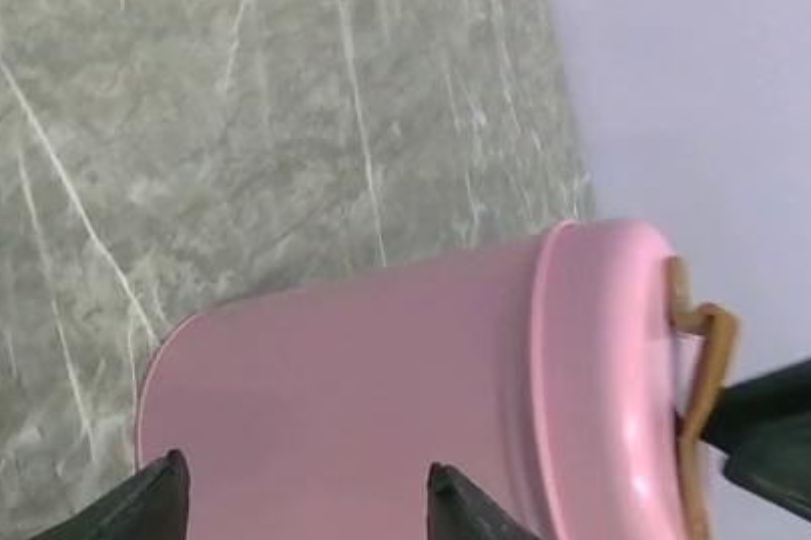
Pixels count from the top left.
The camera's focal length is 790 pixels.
Compute the distance along the gripper's forward axis from the finger tips to the pink lid near column 605, row 368. (in millimeters)
38 mm
Which direction, left or right, aligns the end effector with the pink lid near column 605, row 368?
right
